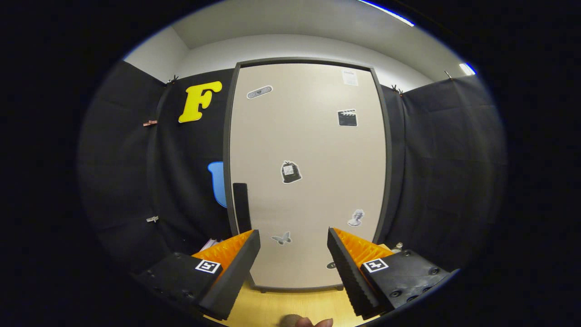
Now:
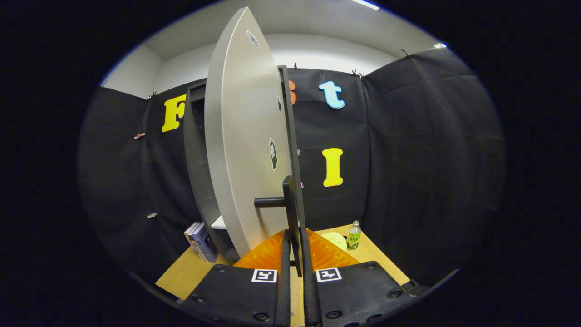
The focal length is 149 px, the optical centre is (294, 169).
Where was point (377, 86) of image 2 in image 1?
[417, 105]
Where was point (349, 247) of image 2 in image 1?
hidden
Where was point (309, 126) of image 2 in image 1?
hidden
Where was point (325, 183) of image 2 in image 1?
hidden
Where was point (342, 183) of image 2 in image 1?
hidden
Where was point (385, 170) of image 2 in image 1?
[417, 191]
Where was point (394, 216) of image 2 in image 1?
[418, 237]
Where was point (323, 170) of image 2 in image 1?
hidden
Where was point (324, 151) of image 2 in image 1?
hidden
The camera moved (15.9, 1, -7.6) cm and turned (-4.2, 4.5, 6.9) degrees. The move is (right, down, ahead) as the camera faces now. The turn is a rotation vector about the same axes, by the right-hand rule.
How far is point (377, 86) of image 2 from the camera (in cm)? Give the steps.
In image 1: (417, 105)
Lens distortion: too large to triangulate
Depth: about 79.7 cm
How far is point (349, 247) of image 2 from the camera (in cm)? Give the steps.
In image 1: hidden, so can't triangulate
Depth: about 59.8 cm
